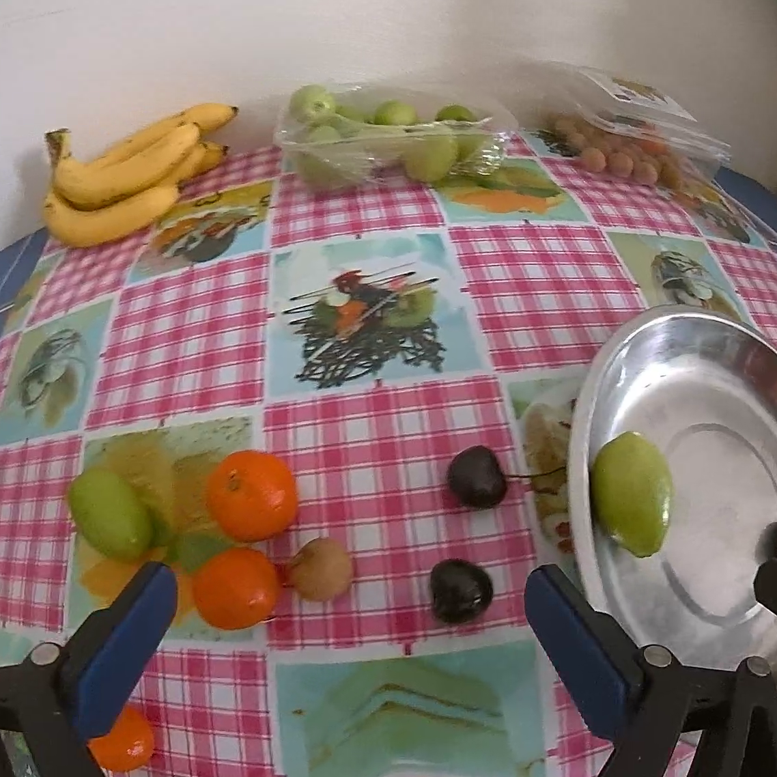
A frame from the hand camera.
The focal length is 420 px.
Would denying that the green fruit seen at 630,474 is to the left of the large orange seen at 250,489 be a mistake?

no

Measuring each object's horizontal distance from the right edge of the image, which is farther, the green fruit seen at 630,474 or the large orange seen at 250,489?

the large orange

